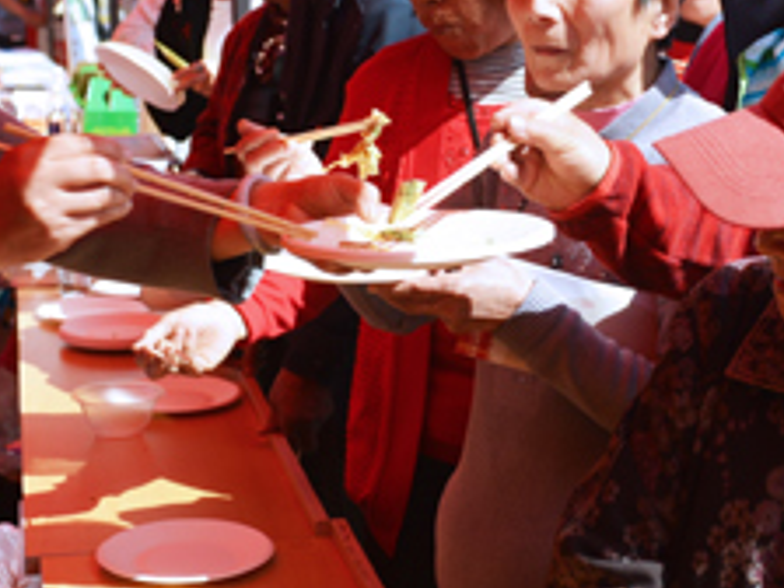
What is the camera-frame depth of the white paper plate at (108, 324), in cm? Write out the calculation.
Opposite edges: (59, 321), (157, 321)
Actual size across the line of sight ≈ 22.5 cm
Size in pixels = 157 - 59 = 98 px
Focal length ≈ 1400 px
Depth = focal length · actual size / size in pixels = 1400 · 22.5 / 98 = 321.4 cm
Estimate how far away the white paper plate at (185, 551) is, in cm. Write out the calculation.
Opposite edges: (95, 551), (275, 551)
Actual size across the line of sight ≈ 27.3 cm
Size in pixels = 275 - 95 = 180 px
Depth = focal length · actual size / size in pixels = 1400 · 27.3 / 180 = 212.3 cm
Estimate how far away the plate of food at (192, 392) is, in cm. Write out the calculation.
Opposite edges: (158, 395), (242, 394)
Actual size across the line of sight ≈ 17.3 cm
Size in pixels = √((242 - 158)² + (395 - 394)²) = 84 px
Depth = focal length · actual size / size in pixels = 1400 · 17.3 / 84 = 288.3 cm
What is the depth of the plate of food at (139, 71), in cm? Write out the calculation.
Opposite edges: (99, 43), (182, 103)
Actual size across the line of sight ≈ 30.8 cm
Size in pixels = √((182 - 99)² + (103 - 43)²) = 102 px
Depth = focal length · actual size / size in pixels = 1400 · 30.8 / 102 = 422.7 cm
